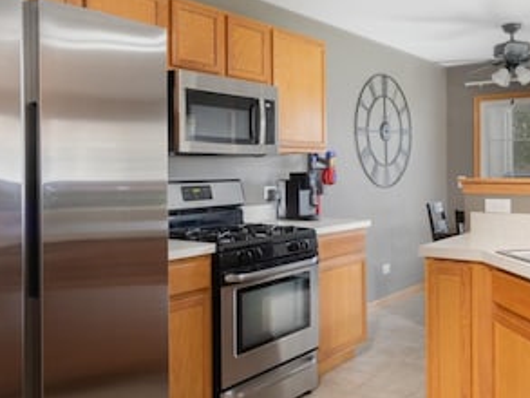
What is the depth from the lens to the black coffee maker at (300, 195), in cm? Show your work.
Edge pixels: (302, 171), (302, 220)
Physical span parallel to the image plane ≈ 33.8 cm
Span in the image = 220 − 171 = 49 px
Focal length ≈ 570 px
Distance = focal length × physical span ÷ span in the image = 570 × 33.8 ÷ 49 = 393.2 cm
